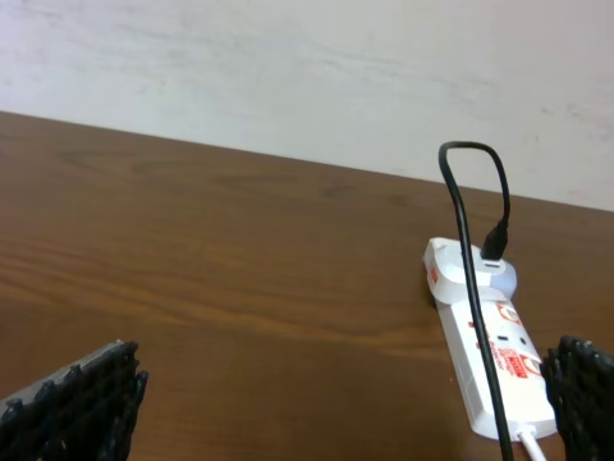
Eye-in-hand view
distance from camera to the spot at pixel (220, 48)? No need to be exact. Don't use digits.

twenty-two inches

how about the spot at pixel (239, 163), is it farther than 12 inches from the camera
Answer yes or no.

yes

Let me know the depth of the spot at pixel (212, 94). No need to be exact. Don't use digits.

twenty-three inches

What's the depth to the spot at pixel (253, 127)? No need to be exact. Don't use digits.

twenty-four inches

